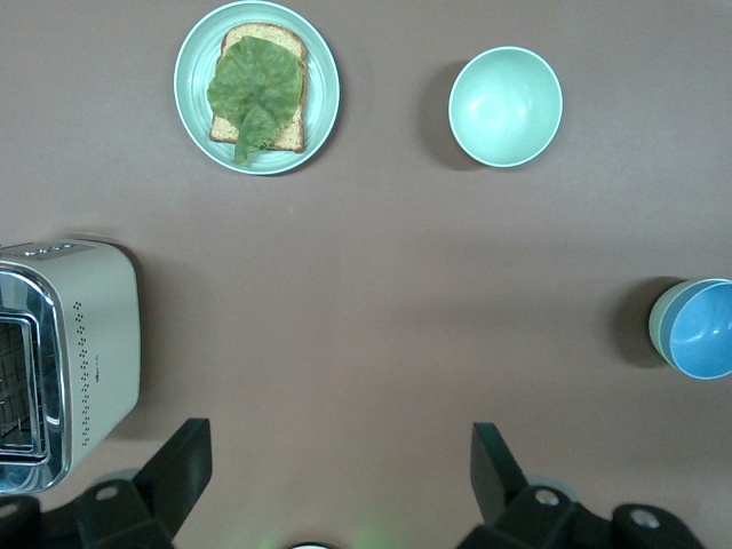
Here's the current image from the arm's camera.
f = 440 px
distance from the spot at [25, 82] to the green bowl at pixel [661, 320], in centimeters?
They're about 86.9 cm apart.

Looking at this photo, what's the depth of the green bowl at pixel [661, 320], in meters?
About 0.585 m.

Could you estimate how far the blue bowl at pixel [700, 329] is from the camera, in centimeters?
Somewhere near 62.5 cm.

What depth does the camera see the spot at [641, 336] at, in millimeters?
Its depth is about 640 mm.

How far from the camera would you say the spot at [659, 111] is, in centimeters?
57.7 cm.

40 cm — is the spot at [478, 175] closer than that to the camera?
no

